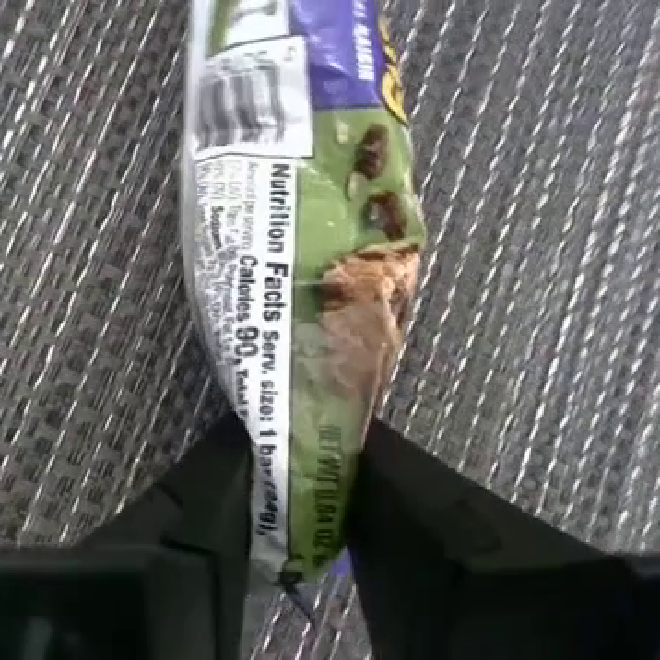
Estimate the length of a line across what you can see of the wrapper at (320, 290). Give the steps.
Real size ≈ 3.6 cm
Edge pixels: (190, 290), (413, 290)
Size in pixels = 413 - 190 = 223 px
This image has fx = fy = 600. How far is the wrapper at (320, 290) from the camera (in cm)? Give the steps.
Distance from the camera = focal length · real size / size in pixels = 600 · 3.6 / 223 = 9.7 cm
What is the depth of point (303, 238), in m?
0.092
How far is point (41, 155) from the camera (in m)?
0.113
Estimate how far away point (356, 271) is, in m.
0.092
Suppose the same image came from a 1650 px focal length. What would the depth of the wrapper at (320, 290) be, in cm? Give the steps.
Distance from the camera = focal length · real size / size in pixels = 1650 · 3.6 / 223 = 26.6 cm
